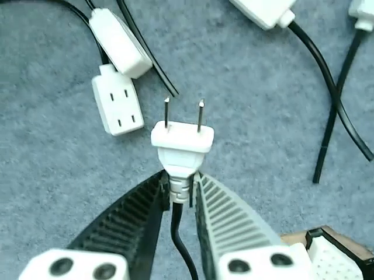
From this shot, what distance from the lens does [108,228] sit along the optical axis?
0.090 metres

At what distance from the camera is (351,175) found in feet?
0.769

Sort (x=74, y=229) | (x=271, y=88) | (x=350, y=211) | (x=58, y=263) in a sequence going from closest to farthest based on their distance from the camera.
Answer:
1. (x=58, y=263)
2. (x=271, y=88)
3. (x=350, y=211)
4. (x=74, y=229)

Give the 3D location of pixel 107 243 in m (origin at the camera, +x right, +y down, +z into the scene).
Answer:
(-0.025, 0.033, 0.085)

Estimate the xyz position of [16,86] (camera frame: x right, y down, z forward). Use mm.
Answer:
(-153, -47, 237)

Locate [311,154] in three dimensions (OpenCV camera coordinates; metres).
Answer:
(0.109, 0.013, 0.231)

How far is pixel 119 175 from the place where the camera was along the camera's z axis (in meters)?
0.257

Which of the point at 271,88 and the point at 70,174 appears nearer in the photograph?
the point at 271,88

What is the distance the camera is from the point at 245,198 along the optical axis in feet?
0.824

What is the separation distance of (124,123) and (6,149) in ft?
0.455

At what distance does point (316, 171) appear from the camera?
0.233m

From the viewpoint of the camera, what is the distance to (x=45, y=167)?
10.28 inches

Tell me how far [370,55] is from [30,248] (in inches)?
14.98

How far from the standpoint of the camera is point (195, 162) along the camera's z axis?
0.397 ft

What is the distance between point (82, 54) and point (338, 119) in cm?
22.0

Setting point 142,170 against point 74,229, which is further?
point 74,229

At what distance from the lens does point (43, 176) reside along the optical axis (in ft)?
0.869

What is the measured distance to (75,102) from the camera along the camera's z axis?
0.236 m

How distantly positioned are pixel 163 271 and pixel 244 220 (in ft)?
0.757

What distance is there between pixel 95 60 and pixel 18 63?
0.229 feet

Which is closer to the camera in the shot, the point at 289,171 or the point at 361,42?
the point at 361,42

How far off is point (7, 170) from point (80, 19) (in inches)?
6.63

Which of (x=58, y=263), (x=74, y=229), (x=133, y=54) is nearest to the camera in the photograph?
(x=58, y=263)
